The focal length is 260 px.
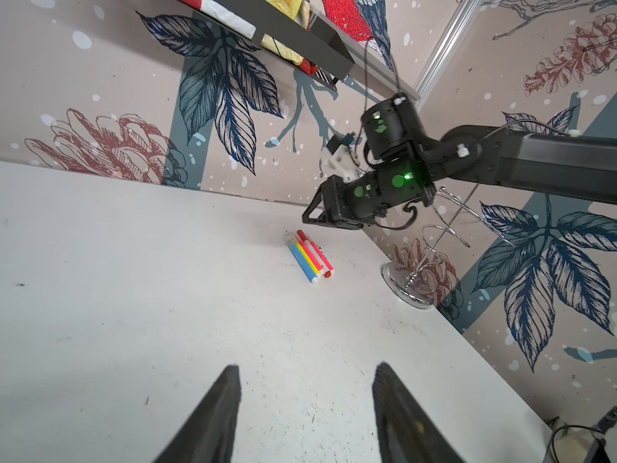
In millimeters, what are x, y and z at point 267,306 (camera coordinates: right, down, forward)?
(-68, 116, 436)

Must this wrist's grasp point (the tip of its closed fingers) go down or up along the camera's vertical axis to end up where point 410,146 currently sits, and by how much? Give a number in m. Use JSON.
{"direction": "up", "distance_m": 0.150}

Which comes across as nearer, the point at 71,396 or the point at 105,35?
the point at 71,396

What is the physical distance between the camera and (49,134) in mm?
455

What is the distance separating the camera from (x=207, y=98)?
56.0 cm

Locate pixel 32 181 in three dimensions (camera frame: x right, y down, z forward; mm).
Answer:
(-439, -73, 406)

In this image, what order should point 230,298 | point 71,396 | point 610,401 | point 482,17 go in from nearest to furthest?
point 71,396, point 230,298, point 610,401, point 482,17

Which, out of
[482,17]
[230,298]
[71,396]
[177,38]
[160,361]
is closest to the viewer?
[71,396]

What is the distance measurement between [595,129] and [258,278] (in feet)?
2.386

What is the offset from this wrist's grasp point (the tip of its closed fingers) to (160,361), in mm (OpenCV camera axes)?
(-166, 89, 201)

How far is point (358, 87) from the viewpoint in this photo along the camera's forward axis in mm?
730

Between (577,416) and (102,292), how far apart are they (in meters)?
0.890

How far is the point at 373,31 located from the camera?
0.655 m

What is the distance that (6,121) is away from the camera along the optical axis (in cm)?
41.8

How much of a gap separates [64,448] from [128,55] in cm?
53.3

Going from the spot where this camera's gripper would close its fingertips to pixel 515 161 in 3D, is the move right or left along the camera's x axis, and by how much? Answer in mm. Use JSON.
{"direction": "right", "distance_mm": 219}

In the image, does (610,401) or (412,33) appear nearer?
(610,401)

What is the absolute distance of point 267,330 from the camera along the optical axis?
1.306 feet

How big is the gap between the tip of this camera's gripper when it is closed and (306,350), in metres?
0.329

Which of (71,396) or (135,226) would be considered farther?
(135,226)

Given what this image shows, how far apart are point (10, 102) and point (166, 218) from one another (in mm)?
286

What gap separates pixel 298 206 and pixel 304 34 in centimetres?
45.4

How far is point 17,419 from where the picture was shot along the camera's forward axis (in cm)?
21.2

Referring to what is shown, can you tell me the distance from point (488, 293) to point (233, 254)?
635mm

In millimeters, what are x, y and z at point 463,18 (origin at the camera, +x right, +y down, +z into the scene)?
(433, -556, 720)

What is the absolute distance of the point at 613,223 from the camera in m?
0.512

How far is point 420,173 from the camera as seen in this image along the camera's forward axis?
1.093 ft
